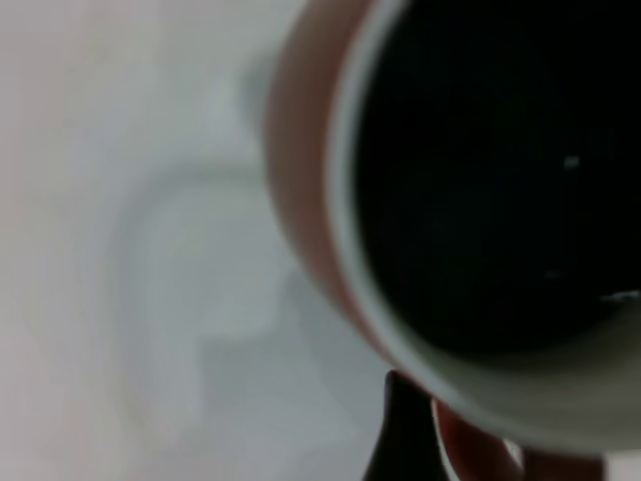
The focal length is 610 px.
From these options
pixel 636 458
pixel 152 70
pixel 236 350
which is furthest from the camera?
pixel 636 458

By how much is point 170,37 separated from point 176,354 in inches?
3.70

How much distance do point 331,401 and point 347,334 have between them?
0.02 metres

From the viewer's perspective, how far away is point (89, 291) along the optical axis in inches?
7.22

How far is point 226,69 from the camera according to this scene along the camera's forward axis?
175 mm

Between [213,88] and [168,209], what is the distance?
0.04 m

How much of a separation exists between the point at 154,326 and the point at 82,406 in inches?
1.34

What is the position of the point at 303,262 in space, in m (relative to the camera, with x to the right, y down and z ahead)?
(-0.003, 0.005, 0.188)

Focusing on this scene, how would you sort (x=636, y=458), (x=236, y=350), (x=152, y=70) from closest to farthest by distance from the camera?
(x=152, y=70), (x=236, y=350), (x=636, y=458)

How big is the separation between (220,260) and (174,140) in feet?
0.12

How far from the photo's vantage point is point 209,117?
0.18m

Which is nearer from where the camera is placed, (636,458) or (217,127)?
(217,127)

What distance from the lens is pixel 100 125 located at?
174 mm

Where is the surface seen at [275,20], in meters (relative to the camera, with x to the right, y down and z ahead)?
(-0.011, -0.064, 0.173)

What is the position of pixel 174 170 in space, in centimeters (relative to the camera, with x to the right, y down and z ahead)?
(-4.1, -2.2, 17.9)

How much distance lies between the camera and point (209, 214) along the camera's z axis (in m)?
0.18

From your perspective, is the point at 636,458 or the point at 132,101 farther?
the point at 636,458

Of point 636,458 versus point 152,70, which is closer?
point 152,70

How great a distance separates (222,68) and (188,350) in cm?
8.6

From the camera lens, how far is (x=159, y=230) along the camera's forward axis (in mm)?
182

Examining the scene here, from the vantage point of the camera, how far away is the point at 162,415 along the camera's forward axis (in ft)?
0.64

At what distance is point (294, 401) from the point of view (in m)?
0.20

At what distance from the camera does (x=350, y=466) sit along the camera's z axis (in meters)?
0.21
